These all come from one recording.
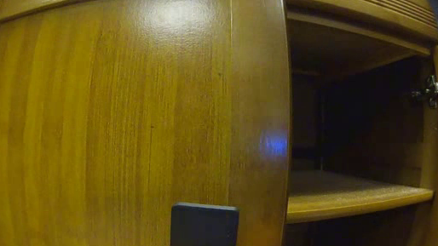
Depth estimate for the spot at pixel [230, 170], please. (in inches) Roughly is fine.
5 in
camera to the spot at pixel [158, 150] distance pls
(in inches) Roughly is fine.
5 in
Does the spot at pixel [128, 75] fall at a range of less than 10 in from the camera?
yes
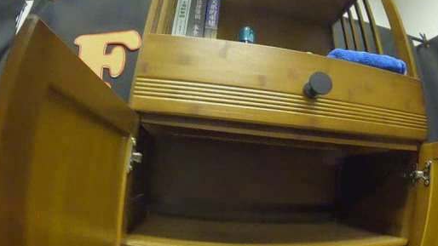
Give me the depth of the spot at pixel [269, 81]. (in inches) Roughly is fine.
6 in
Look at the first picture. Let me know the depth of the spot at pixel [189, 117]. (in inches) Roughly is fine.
5 in
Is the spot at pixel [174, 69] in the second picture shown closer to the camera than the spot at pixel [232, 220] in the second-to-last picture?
no
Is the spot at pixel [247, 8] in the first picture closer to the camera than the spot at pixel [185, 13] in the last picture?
yes
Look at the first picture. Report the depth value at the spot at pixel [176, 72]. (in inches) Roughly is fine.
6 in
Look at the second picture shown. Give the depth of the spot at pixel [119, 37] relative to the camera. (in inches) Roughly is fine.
14 in
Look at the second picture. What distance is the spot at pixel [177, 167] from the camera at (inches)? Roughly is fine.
10 in
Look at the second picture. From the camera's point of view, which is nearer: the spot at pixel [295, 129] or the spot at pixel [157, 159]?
the spot at pixel [295, 129]
